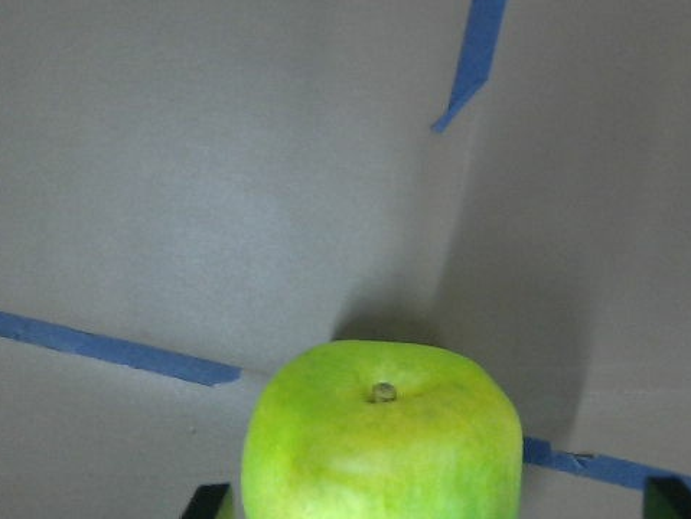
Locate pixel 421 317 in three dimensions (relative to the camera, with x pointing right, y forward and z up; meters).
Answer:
(0.025, 0.221, -0.019)

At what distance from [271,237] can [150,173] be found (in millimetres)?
45

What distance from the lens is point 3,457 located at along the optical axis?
0.875 ft

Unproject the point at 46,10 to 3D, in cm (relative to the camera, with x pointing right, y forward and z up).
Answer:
(-9.4, 21.6, 7.8)

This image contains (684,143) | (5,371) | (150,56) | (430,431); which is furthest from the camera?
(5,371)

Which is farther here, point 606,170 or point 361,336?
point 361,336

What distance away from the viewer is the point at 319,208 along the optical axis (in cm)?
21.7

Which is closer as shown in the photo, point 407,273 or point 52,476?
point 407,273

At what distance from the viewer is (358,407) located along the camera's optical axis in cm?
17.7

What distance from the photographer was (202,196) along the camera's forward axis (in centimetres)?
22.3

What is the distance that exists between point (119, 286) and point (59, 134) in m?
0.05

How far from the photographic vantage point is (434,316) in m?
0.22

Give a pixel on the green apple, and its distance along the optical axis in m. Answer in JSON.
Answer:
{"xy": [383, 470], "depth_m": 0.163}

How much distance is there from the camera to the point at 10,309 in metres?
0.25

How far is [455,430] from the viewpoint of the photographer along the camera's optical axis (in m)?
0.17

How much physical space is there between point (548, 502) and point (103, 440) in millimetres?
164

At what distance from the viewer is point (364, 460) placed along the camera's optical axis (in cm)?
16.5

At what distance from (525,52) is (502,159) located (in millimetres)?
32
